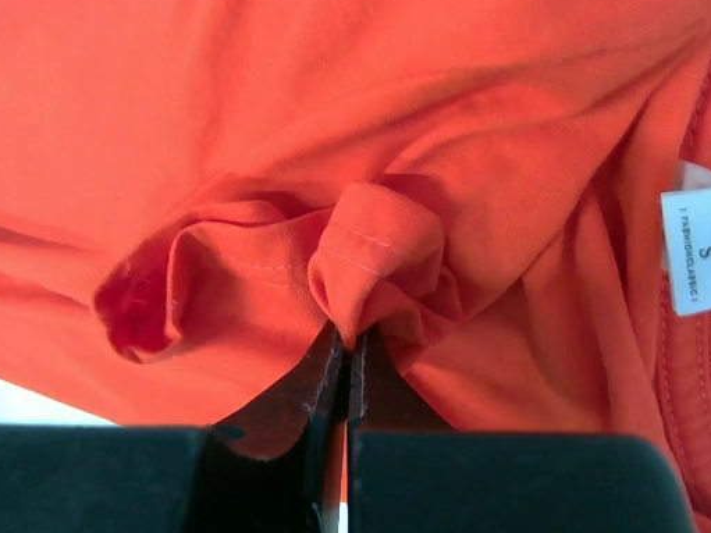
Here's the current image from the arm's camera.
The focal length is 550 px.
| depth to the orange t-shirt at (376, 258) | 12.6 cm |
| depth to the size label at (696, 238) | 10.6 cm |
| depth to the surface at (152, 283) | 19.6 cm |
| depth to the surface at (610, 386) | 13.7 cm |
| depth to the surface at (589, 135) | 11.6 cm |
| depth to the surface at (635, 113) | 11.3 cm |
